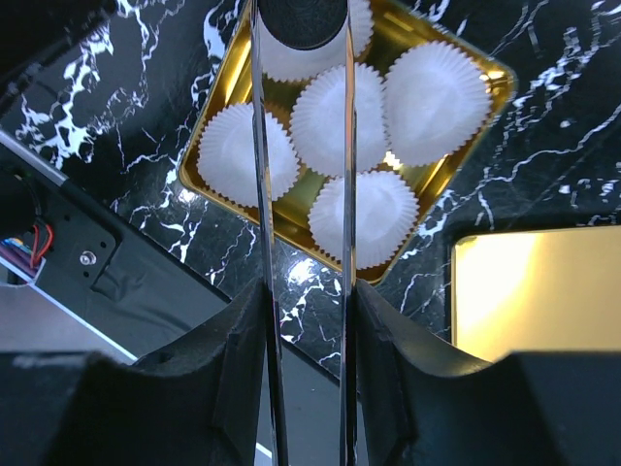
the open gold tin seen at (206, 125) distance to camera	0.273 metres
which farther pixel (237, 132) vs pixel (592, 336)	Pixel (592, 336)
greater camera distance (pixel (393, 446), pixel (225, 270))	Pixel (225, 270)
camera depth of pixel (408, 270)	0.326 metres
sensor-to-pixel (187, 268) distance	0.355 metres
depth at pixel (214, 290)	0.359 metres
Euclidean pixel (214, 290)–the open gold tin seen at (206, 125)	0.157 metres
